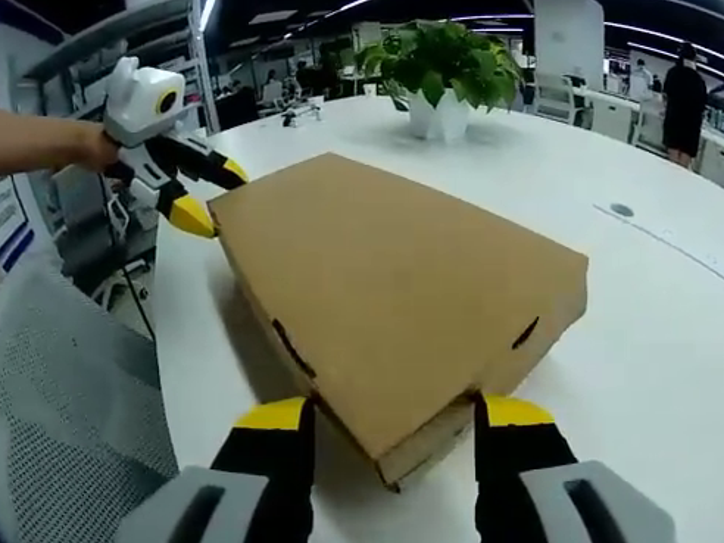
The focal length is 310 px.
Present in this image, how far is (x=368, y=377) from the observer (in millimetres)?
108

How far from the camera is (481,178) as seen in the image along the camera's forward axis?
46.2 cm

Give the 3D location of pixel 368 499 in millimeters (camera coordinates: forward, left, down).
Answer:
(143, 0, 131)

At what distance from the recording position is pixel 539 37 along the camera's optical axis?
355.3 cm

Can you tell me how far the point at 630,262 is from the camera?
10.01 inches

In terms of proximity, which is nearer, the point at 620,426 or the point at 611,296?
the point at 620,426

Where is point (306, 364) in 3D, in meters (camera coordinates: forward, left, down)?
(0.118, 0.022, 0.037)

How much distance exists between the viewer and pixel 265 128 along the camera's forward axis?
1156 millimetres

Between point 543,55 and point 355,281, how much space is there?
597.7 centimetres

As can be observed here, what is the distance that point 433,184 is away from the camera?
1.517 feet

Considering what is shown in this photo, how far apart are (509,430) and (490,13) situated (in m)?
6.868

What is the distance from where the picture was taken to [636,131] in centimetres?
176.7

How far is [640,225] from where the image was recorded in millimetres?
304

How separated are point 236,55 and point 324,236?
7.099 m

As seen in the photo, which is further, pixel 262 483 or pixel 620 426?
pixel 620 426

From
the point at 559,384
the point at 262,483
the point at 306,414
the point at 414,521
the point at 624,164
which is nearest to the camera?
the point at 262,483

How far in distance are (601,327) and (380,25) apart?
709.4cm

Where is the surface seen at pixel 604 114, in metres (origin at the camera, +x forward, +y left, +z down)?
(1.935, -2.205, -1.470)

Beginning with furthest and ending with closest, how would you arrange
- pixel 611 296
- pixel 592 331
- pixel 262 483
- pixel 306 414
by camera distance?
pixel 611 296 → pixel 592 331 → pixel 306 414 → pixel 262 483

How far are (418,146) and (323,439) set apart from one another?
2.033 ft

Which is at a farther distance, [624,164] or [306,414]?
[624,164]

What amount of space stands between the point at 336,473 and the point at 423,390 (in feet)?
0.351

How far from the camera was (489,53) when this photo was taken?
0.475 m
